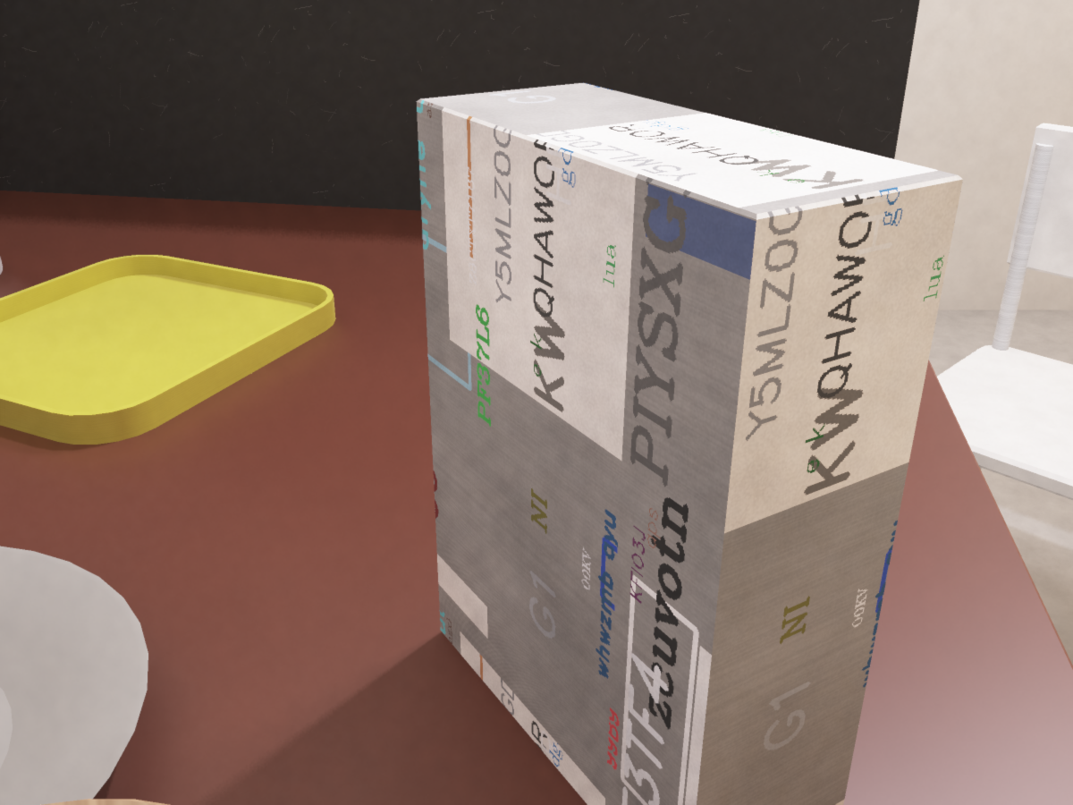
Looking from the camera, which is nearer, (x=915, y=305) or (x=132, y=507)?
(x=915, y=305)

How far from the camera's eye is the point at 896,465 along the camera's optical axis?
250 millimetres

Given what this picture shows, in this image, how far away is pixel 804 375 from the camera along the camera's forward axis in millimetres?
218

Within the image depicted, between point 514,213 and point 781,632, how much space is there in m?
0.13

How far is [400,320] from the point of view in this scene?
677 millimetres

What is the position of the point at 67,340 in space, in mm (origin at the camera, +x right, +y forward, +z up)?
(-292, 636, 39)

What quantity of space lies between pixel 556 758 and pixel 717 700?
0.318 feet

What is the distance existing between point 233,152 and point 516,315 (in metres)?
0.72

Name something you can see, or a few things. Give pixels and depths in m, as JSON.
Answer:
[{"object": "tray", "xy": [142, 343], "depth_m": 0.633}]

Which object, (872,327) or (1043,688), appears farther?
(1043,688)

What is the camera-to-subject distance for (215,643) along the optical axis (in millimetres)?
383

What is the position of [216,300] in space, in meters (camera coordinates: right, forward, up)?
(-0.219, 0.701, 0.070)

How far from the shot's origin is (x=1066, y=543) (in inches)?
82.13

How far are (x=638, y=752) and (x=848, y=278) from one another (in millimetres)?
143

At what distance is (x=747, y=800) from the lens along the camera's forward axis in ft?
0.90

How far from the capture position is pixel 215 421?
0.55 m

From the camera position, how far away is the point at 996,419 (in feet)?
5.15

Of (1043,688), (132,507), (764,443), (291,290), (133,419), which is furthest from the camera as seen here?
(291,290)
